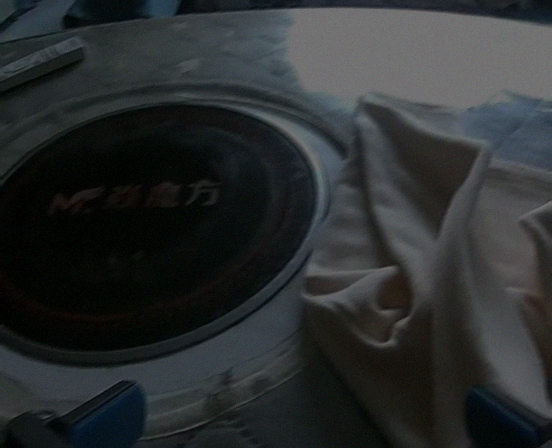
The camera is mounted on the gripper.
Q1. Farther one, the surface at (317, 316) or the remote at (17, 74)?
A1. the remote at (17, 74)

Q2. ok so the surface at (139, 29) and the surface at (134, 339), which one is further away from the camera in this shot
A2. the surface at (139, 29)

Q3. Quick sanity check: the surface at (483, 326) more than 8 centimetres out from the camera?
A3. yes

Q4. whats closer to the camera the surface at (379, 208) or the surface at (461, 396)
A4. the surface at (461, 396)

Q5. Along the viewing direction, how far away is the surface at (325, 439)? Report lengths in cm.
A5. about 18.4 centimetres

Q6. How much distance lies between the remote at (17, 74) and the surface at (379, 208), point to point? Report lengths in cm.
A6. about 40.3 centimetres

